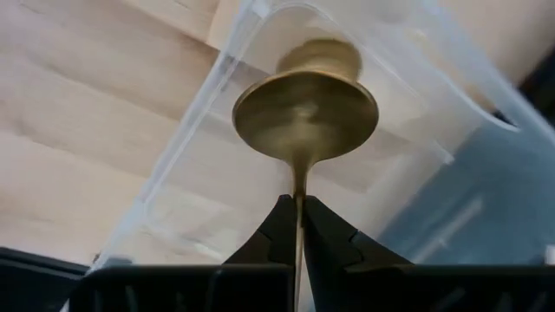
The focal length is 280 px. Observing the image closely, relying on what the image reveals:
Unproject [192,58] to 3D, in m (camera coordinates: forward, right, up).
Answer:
(0.138, -0.041, 0.049)

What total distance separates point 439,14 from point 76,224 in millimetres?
251

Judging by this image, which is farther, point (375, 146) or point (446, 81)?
point (375, 146)

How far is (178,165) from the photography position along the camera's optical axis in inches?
6.68

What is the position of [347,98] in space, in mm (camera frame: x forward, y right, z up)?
(113, 29, 24)

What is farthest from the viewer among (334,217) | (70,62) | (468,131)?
(468,131)

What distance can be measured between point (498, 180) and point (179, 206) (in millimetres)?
210

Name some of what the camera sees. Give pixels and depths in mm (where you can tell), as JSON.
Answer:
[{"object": "clear bin", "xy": [408, 113]}, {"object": "gold spoon", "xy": [303, 113], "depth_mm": 115}]

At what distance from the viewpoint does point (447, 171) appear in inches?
7.14

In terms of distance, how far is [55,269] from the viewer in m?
0.216

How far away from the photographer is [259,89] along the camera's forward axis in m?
0.112

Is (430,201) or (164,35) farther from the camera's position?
(430,201)

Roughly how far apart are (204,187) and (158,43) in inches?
3.44

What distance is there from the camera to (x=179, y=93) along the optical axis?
0.147 m

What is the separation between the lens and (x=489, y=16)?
0.438 feet

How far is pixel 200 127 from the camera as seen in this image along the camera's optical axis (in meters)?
0.157

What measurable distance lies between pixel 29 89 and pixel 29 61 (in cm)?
1.5

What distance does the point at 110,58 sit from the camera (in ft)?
0.445
